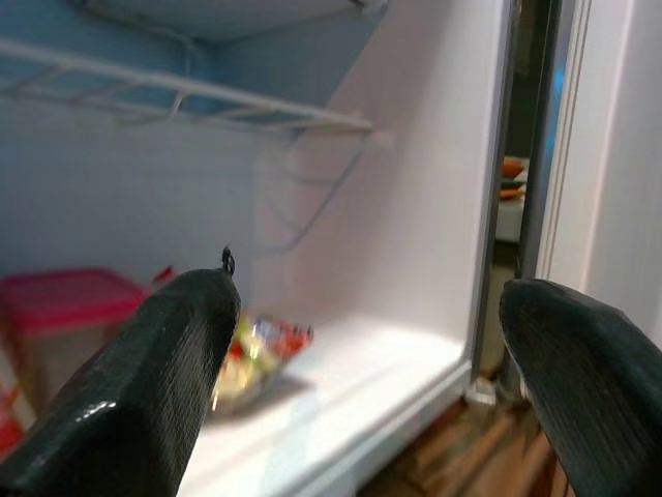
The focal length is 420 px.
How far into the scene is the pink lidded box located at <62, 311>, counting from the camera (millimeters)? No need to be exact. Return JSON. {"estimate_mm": 195}
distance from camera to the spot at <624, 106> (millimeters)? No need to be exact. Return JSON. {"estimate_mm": 268}
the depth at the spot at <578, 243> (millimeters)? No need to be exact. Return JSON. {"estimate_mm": 295}
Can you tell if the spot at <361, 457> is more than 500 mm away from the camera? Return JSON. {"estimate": false}
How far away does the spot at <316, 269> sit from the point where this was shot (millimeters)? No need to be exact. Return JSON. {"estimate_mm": 432}
